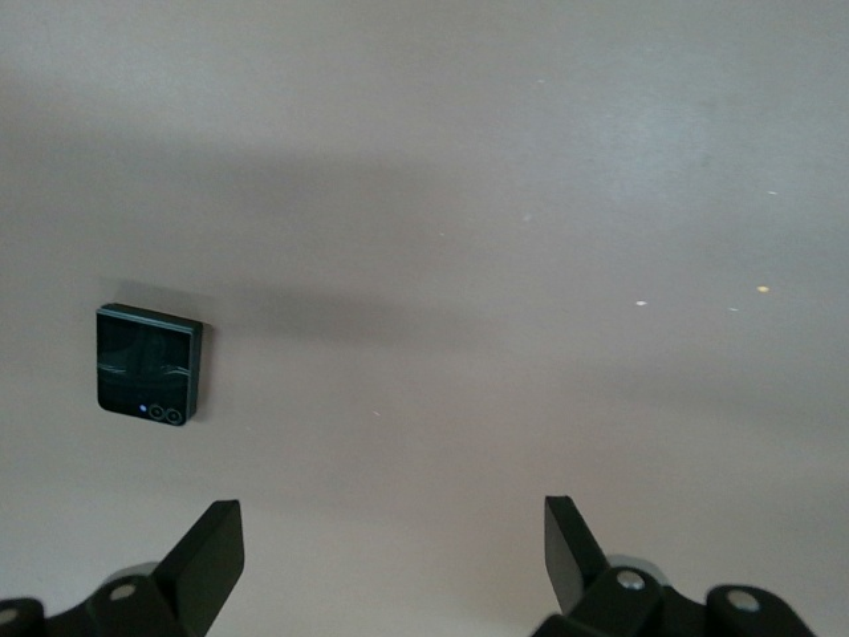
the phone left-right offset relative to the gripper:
19.0 centimeters to the left
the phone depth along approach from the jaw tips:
21.3 centimeters
